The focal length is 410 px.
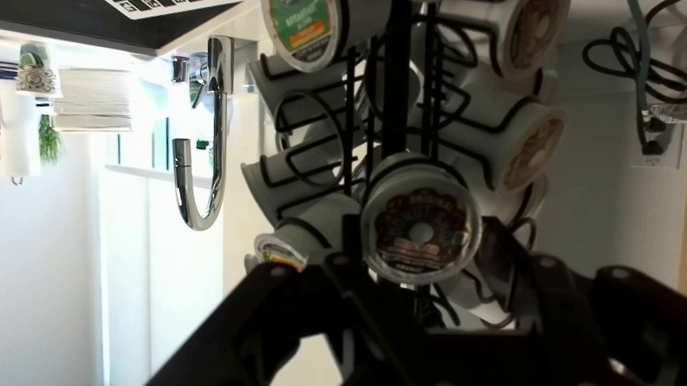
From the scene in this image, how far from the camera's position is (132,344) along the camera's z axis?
7.606 ft

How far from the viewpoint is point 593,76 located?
0.748 m

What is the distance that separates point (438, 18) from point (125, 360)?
2.829 metres

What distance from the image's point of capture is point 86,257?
2607 mm

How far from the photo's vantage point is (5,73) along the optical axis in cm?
119.6

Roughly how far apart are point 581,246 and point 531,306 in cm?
81.6

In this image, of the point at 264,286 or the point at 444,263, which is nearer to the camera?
the point at 264,286

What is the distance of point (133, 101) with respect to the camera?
1.265 m

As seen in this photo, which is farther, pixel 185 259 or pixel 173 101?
pixel 185 259

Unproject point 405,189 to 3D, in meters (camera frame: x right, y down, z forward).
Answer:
(0.024, -0.001, 0.154)

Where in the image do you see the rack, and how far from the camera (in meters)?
(396, 105), 0.230 meters

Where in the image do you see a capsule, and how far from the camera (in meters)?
(421,232), 0.161 meters

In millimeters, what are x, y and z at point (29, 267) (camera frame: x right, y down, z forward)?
(-1878, 447, 2430)

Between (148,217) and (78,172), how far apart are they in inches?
36.93

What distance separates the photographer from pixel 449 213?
15.4 cm

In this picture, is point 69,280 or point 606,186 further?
point 69,280

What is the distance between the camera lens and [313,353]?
0.927 metres

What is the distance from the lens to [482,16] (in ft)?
0.593

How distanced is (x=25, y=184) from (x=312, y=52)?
9.409ft
